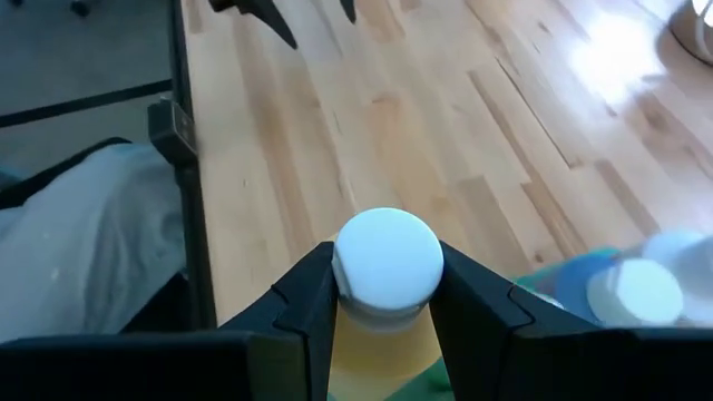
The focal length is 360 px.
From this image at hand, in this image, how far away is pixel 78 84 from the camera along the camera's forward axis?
1542mm

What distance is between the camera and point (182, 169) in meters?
0.370

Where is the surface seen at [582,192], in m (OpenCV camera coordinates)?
(0.222, -0.006, 0.351)

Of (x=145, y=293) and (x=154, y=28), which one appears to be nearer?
(x=145, y=293)

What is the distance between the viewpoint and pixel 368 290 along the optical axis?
3.35 inches

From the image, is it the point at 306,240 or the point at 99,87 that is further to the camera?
the point at 99,87

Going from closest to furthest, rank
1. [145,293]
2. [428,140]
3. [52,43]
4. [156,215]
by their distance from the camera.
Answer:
[428,140] < [156,215] < [145,293] < [52,43]

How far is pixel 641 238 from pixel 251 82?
43.4cm

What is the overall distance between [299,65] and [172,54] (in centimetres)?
16.8

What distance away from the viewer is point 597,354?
42 mm

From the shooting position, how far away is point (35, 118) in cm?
145.9

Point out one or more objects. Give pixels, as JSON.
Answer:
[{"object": "yellow paint bottle", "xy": [387, 335]}]

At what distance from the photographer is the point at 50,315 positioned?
43.8 centimetres

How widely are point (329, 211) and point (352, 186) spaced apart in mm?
35

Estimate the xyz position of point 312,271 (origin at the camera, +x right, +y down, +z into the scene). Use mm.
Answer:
(-10, 17, 83)

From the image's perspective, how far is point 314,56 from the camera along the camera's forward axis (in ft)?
1.467

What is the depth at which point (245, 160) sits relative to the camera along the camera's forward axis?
0.379m

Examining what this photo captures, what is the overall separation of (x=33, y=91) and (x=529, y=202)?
78.25 inches
